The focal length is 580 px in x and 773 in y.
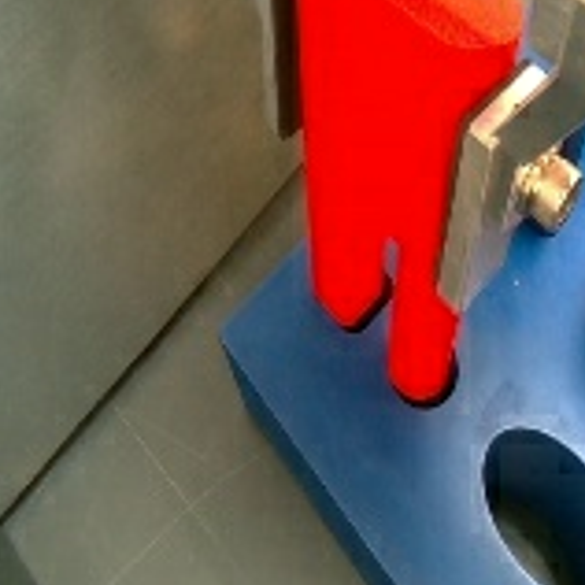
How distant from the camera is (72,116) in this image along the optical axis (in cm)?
24.3

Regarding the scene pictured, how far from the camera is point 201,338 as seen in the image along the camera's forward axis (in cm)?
26.5

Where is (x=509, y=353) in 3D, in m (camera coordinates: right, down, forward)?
(0.072, 0.015, 0.187)

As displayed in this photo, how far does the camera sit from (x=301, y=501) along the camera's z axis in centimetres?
22.8

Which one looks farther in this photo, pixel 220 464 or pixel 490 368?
pixel 220 464

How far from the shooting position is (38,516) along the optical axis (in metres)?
0.24

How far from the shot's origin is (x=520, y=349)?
0.611ft

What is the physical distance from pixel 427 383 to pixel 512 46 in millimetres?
88

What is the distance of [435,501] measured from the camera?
0.17m

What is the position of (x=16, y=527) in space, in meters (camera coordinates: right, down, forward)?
(-0.110, 0.071, 0.240)

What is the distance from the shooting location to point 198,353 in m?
0.26

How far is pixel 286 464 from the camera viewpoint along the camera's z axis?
0.767 feet

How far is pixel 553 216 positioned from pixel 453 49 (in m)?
0.03

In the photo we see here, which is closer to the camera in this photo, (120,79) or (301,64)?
(301,64)

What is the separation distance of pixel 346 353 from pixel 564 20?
11.7 cm

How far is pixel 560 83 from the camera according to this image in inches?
3.84

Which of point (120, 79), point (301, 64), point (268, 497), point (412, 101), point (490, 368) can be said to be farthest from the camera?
point (120, 79)

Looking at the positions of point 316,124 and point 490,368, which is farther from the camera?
point 490,368

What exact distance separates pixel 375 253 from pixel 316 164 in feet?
0.08

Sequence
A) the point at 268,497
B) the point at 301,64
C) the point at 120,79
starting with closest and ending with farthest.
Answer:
the point at 301,64, the point at 268,497, the point at 120,79

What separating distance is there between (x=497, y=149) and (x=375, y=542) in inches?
3.96

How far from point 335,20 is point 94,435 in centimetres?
18.0

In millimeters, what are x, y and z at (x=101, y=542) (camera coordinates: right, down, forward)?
(-74, 74, 233)
